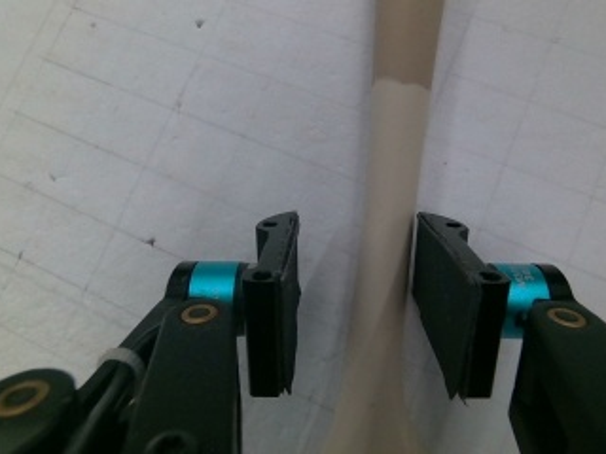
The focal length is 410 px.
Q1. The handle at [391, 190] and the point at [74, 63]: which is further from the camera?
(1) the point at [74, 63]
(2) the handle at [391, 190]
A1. 1

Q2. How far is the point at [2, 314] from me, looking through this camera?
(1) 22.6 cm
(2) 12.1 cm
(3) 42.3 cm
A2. 2

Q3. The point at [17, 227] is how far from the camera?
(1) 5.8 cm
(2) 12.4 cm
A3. 2

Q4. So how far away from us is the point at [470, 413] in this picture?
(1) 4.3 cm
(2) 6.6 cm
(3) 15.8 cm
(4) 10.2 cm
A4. 4

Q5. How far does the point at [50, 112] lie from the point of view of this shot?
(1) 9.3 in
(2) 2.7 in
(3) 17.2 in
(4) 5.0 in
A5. 4

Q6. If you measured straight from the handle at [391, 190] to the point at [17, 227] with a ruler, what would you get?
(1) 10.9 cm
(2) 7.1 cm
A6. 1

